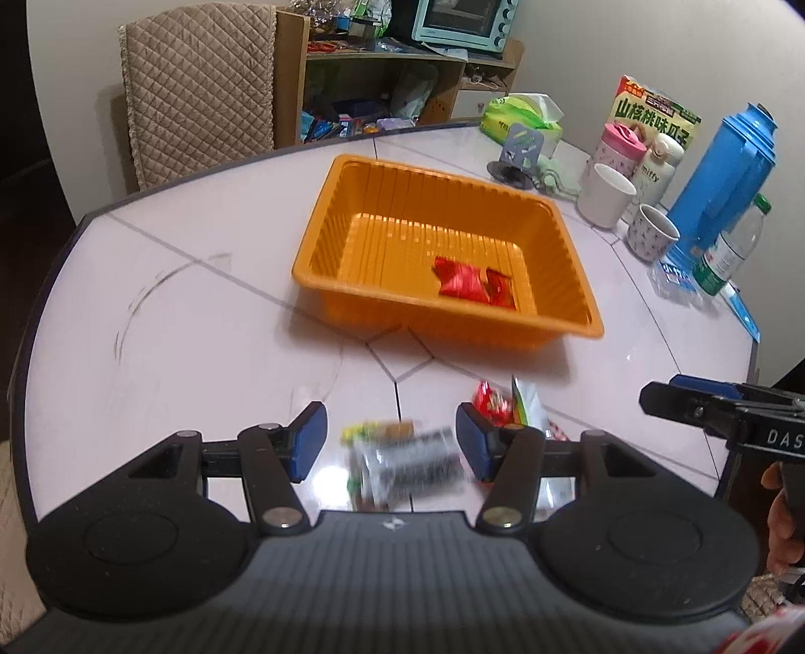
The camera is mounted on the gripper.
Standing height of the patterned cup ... 7cm
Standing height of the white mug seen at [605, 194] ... 9cm
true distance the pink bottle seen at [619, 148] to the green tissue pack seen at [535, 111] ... 18cm
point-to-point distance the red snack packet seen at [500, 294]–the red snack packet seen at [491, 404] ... 13cm
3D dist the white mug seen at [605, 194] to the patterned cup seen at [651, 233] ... 10cm
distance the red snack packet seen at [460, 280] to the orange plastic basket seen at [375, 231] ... 13cm
